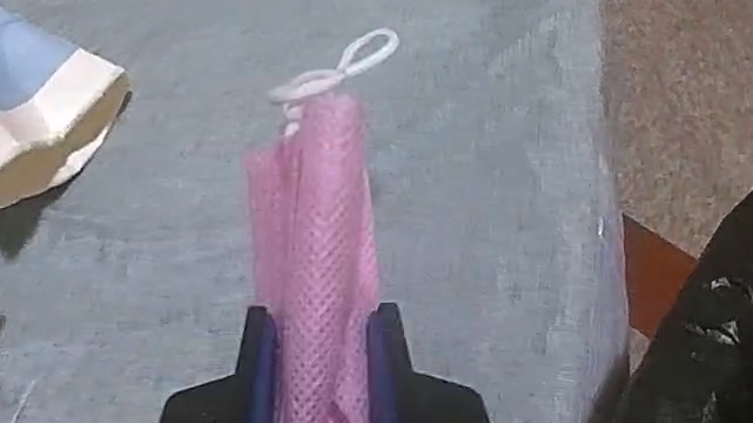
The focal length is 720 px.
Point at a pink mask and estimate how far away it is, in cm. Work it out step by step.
Location: (317, 281)
Edge pixels: (254, 299), (377, 304)
Apparent size = √((377 − 254)² + (304 − 299)²) = 123 px
Actual size ≈ 2.4 cm
Depth = focal length × actual size / apparent size = 720 × 2.4 / 123 = 14.0 cm
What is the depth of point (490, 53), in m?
0.240
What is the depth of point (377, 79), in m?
0.254
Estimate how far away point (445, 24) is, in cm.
26.6
